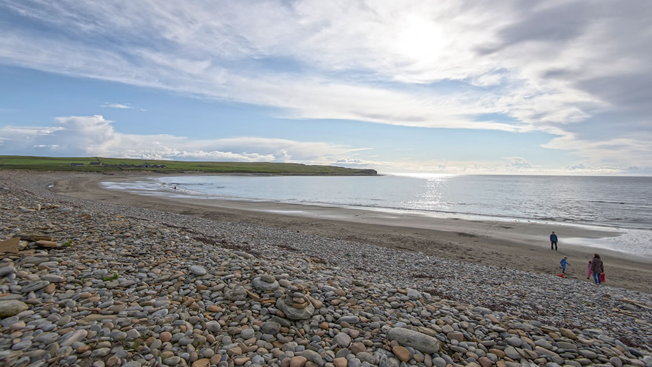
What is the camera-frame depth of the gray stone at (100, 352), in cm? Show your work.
Edges: (90, 354), (110, 350)
Real span across the view ~ 35.1 cm
Span in the image = sqrt((110 - 90)**2 + (354 - 350)**2) = 20 px
Focal length ~ 310 px
Distance = focal length * real span / span in the image = 310 * 35.1 / 20 = 544.0 cm
